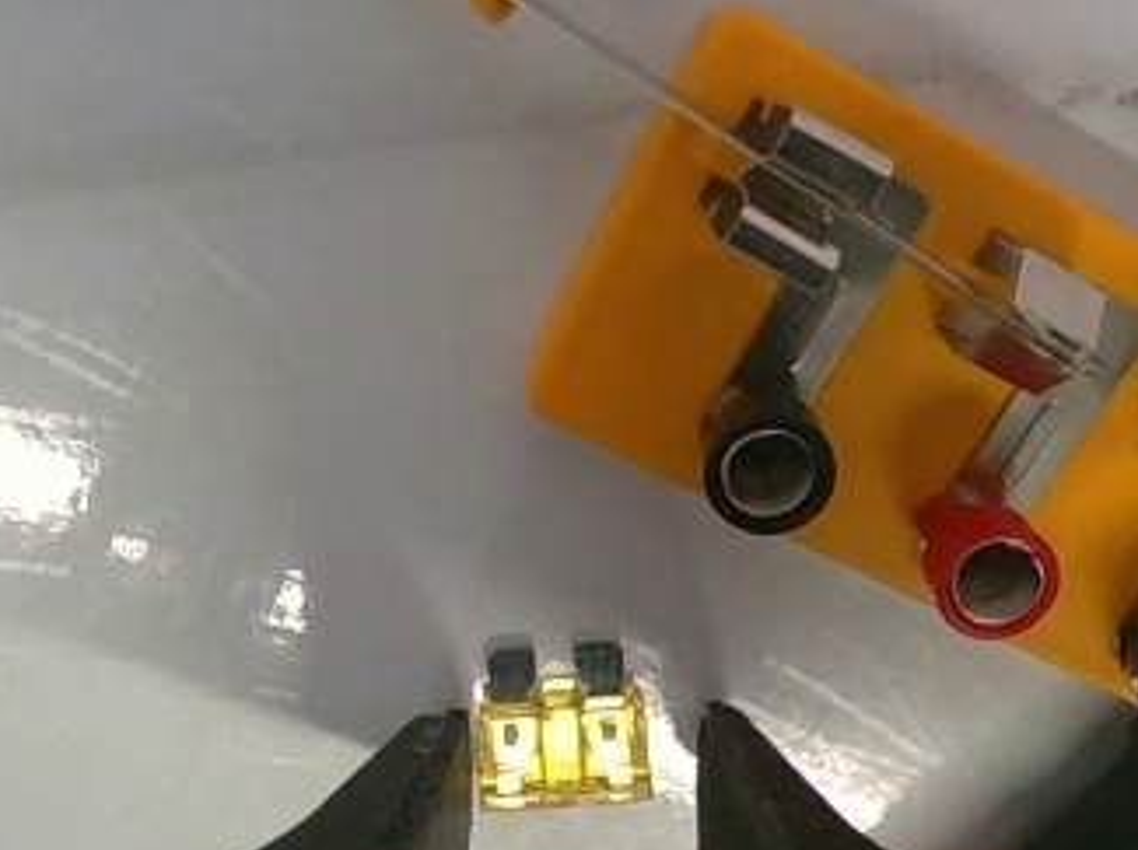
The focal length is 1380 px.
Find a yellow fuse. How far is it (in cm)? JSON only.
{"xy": [561, 736], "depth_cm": 14.8}
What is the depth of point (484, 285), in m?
0.129
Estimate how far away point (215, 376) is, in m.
0.132
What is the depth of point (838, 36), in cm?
12.0
